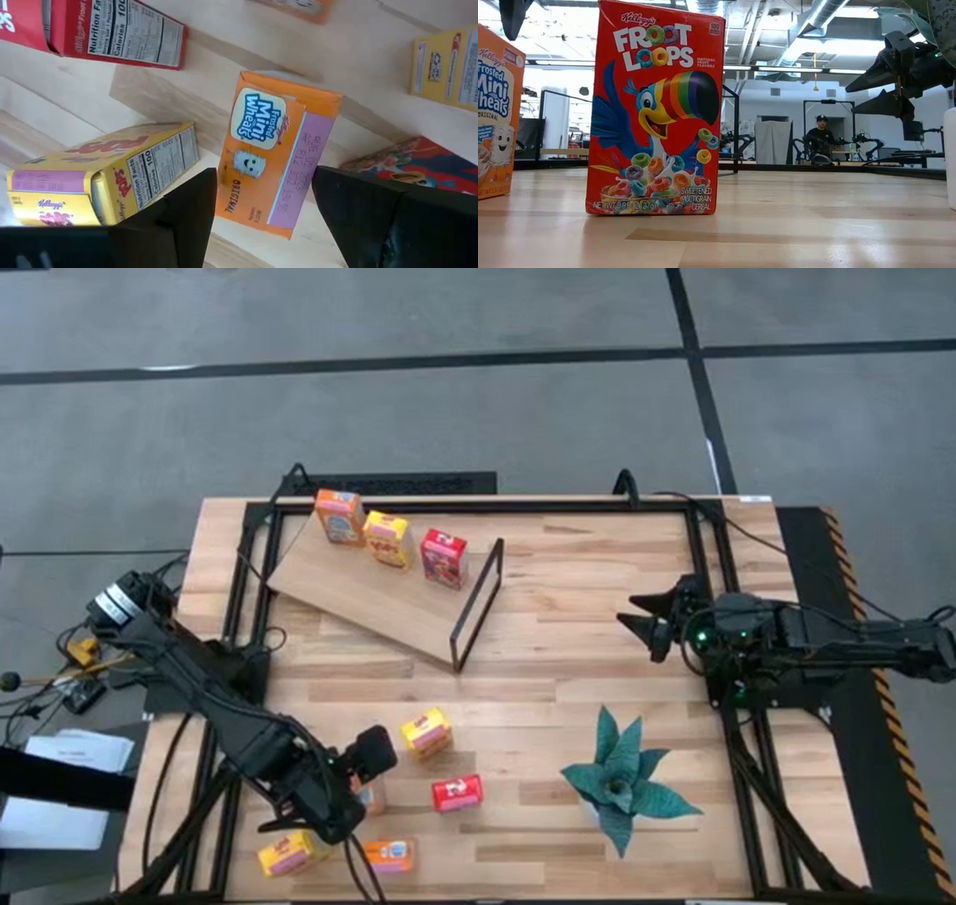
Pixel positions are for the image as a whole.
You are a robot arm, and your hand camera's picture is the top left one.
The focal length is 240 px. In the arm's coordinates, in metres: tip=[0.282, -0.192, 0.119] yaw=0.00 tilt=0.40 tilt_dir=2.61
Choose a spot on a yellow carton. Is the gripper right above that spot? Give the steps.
Yellow carton: pixel (104, 175)
Spot straight below the gripper: (264, 178)
Offset right in the picture: about -0.089 m
Offset up in the picture: about -0.006 m
Picture right, in the arm's axes = (cos(yaw), sin(yaw)) = (cos(0.00), sin(0.00)) = (1.000, 0.000)
Picture up, in the arm's axes = (-sin(yaw), cos(yaw)) = (0.000, 1.000)
Move = offset right * picture right + offset up * picture up = -0.089 * (1.000, 0.000) + (-0.006) * (0.000, 1.000) = (-0.089, -0.006) m
New position = tip + move = (0.282, -0.192) + (-0.089, -0.006) = (0.193, -0.198) m
Length of the move = sqrt((-0.089)^2 + (-0.006)^2) = 0.089 m
Lined up (within 0.02 m)? 0.089 >= 0.02, so no
